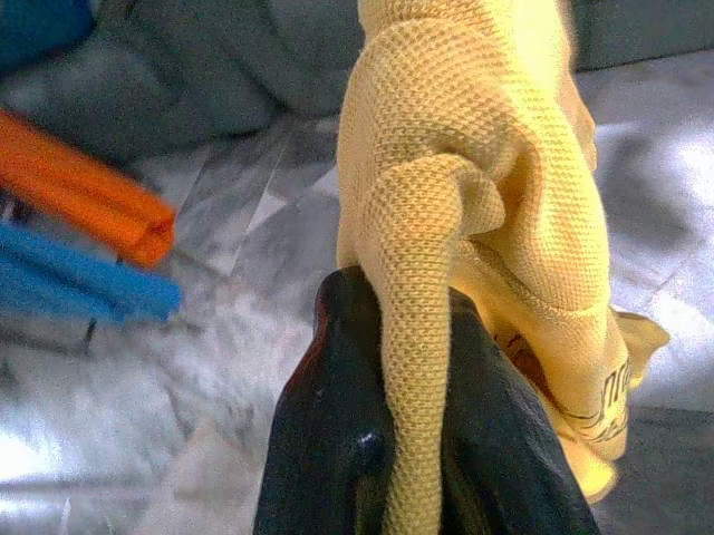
Operator: What's the camera's distance to pixel (577, 164)?
Robot: 70 millimeters.
Operator: What's the camera's distance to pixel (449, 318)?
Robot: 61 millimeters.
Operator: What's the camera's distance to pixel (471, 322)?
Robot: 67 millimeters.
Operator: What's the camera's distance to pixel (694, 120)?
Robot: 824 millimeters.
Operator: What's the camera's distance to pixel (179, 338)?
Robot: 1047 millimeters.
Operator: What's the camera's distance to pixel (231, 278)?
Robot: 1062 millimeters.
